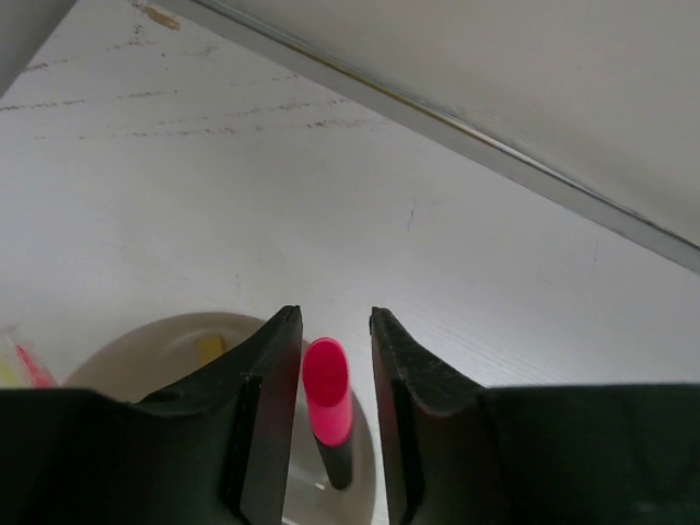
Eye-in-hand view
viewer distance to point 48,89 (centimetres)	29.9
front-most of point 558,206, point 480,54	point 480,54
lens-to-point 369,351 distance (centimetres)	29.1
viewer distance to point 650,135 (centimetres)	28.5
